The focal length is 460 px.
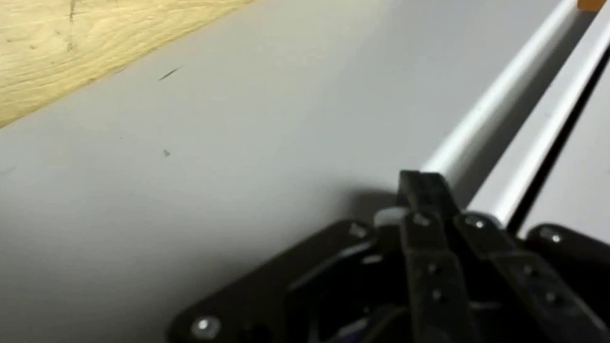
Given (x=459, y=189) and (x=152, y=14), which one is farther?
(x=152, y=14)

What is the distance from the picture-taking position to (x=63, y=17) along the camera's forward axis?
1.183ft

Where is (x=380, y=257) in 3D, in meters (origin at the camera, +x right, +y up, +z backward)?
(0.020, -0.023, -0.120)

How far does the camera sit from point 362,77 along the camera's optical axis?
261 millimetres

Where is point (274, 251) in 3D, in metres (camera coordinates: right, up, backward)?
(-0.011, -0.030, -0.174)

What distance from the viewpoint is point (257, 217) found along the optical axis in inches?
7.41

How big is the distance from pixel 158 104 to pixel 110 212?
93mm

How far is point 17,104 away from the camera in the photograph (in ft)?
1.151

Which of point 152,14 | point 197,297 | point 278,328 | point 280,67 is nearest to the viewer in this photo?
point 278,328

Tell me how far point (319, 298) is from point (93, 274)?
11.4 centimetres

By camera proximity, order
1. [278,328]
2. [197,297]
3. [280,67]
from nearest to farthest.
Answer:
[278,328], [197,297], [280,67]

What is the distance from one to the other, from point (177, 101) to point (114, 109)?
39 mm

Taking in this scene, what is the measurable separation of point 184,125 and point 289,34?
0.119 meters

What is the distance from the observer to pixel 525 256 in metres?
0.107

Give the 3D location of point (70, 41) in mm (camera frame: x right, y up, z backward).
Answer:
(-183, 102, -368)

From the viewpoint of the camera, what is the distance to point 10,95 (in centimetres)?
34.6

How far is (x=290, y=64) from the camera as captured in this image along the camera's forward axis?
0.953 feet

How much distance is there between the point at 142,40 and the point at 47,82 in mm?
86

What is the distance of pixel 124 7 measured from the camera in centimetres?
39.2

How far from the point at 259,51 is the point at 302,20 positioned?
0.055 m

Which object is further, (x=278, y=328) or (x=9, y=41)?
(x=9, y=41)

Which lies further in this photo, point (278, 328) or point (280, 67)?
point (280, 67)

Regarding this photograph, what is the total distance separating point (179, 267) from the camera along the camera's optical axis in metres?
0.176
